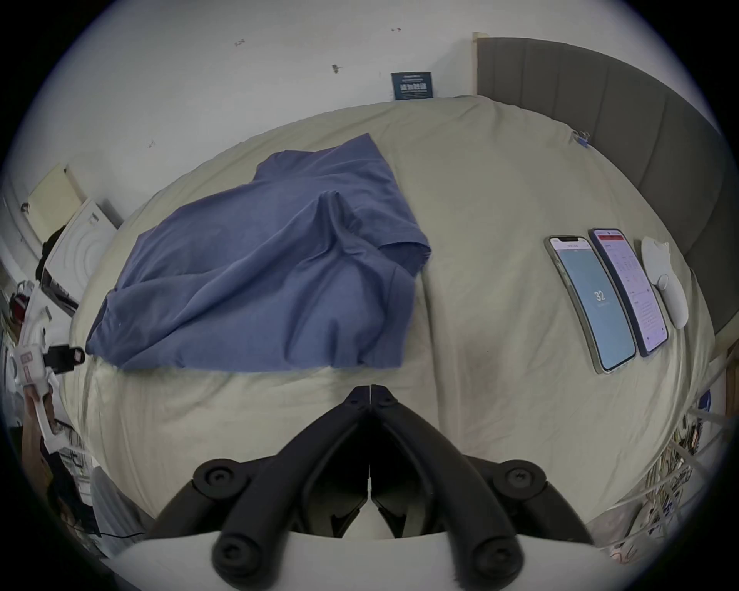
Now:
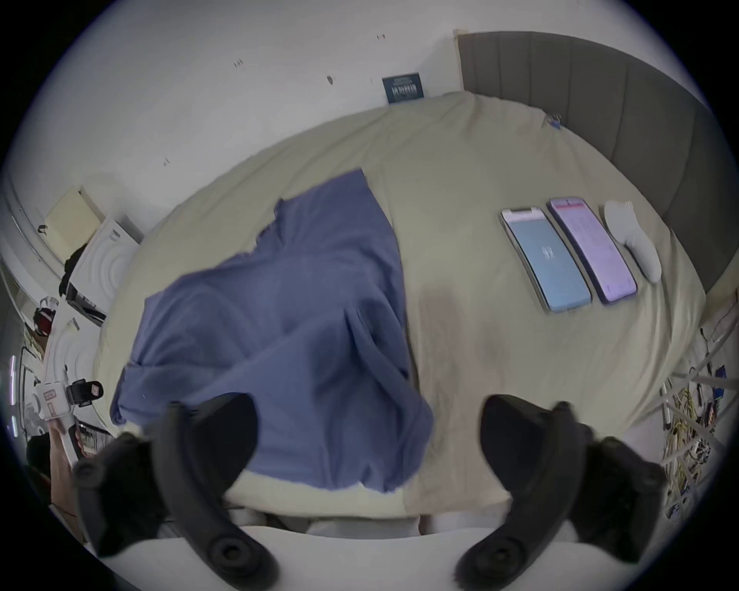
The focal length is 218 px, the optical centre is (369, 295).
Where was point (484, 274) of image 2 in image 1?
[540, 322]
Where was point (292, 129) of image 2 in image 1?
[287, 116]
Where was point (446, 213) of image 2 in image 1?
[487, 231]
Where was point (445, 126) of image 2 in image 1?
[467, 127]
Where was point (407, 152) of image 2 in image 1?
[427, 149]
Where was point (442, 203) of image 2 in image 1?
[481, 217]
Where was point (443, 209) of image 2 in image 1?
[483, 224]
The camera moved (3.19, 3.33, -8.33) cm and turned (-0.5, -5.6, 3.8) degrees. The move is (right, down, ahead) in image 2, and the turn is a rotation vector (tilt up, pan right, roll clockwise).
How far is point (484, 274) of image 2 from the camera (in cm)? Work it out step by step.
Match in image 1: (540, 322)
Lens distortion: too large to triangulate
Estimated depth ~ 21.2 cm
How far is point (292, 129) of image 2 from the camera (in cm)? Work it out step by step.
Match in image 1: (287, 116)
Lens distortion: too large to triangulate
Estimated depth ~ 79.8 cm
